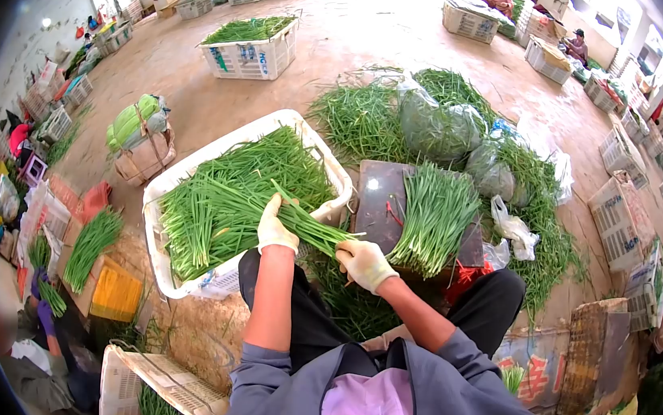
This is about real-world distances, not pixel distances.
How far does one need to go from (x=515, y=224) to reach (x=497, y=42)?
284.6 cm

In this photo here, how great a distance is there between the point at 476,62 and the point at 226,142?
229.0cm

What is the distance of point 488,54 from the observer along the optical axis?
1878 millimetres

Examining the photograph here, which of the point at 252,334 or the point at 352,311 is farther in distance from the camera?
the point at 352,311

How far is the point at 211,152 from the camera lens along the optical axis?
34.01 inches

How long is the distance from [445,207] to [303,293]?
487 millimetres

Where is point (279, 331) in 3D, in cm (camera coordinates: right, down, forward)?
(-9.5, 22.3, 39.9)

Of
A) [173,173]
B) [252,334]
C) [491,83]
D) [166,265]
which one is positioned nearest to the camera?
[252,334]

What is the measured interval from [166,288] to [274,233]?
0.44 meters

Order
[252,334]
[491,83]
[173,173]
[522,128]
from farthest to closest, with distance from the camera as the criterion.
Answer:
[491,83]
[522,128]
[173,173]
[252,334]

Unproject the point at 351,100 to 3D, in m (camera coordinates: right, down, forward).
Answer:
(0.111, -0.613, 1.325)

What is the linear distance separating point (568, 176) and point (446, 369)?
1.58 metres

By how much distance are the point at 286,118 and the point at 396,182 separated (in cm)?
47.4

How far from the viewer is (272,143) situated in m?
0.88

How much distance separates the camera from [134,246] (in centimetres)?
101.1

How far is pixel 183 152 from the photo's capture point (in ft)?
4.31

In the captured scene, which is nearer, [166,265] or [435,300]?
[166,265]

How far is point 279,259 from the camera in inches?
17.60

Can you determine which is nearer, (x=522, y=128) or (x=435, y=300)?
(x=435, y=300)

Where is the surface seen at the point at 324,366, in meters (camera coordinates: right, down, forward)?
(-0.013, 0.230, 0.305)

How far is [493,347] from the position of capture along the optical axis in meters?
0.44

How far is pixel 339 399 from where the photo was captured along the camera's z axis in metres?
0.32

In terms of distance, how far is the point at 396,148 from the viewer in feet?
3.92
